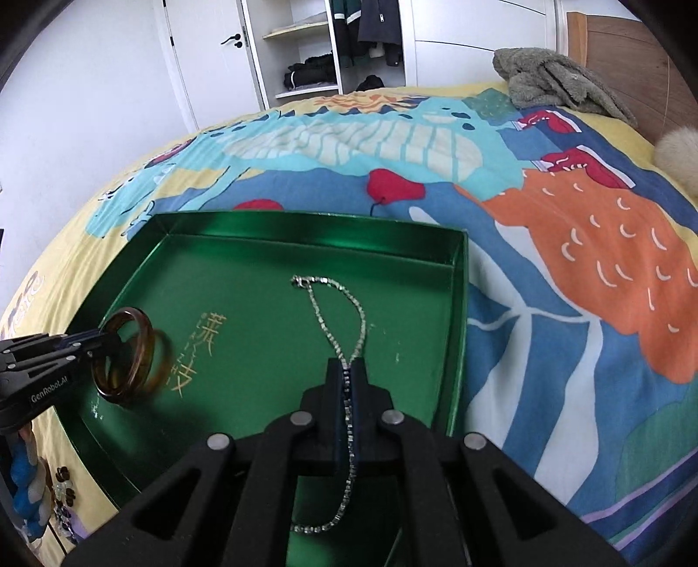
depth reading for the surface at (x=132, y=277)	21 cm
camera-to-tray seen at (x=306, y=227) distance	19 cm
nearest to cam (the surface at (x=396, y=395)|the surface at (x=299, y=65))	The surface at (x=396, y=395)
